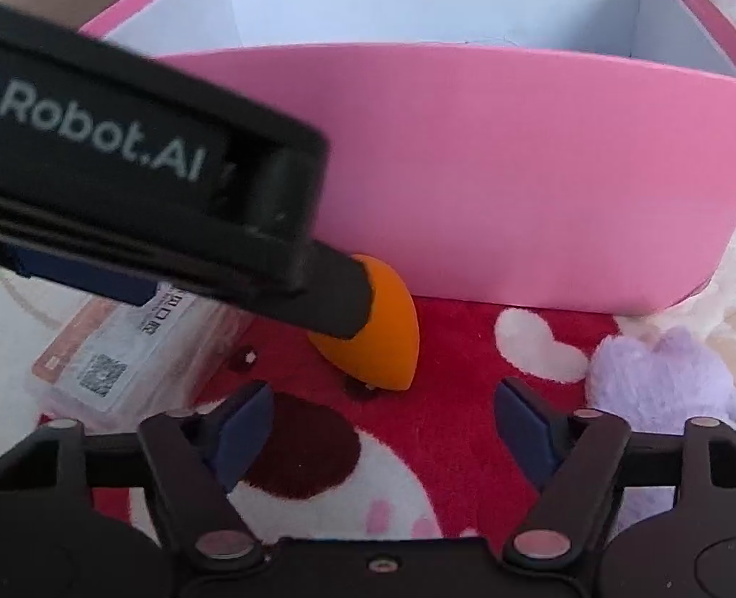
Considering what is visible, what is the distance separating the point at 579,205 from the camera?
16.4cm

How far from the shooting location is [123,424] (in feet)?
0.522

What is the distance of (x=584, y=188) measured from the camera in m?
0.158

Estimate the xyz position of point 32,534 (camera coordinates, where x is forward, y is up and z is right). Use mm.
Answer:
(55, -31, -43)

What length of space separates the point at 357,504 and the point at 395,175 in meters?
0.105

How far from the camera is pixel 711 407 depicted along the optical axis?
0.136 meters

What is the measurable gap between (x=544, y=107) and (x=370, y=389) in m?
0.109

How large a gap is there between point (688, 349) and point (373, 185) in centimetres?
12.1

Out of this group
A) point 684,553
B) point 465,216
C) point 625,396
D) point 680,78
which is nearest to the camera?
point 684,553

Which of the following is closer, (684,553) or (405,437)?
(684,553)

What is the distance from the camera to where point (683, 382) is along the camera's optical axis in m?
0.144

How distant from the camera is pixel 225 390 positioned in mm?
192

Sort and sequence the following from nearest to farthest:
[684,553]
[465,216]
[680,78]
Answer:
[684,553] → [680,78] → [465,216]

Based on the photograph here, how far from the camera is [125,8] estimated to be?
22.6cm

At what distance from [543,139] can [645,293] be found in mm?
83

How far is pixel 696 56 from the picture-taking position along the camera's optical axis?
0.592ft

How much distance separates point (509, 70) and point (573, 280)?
0.291 ft

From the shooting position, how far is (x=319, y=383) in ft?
0.624

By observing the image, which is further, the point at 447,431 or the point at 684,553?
the point at 447,431

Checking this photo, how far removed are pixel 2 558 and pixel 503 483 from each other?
0.141 metres

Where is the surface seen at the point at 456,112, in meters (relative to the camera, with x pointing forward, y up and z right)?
(0.148, 0.054, 0.026)

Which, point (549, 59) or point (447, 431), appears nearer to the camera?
point (549, 59)

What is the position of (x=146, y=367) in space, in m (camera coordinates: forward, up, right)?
(0.168, -0.023, -0.074)
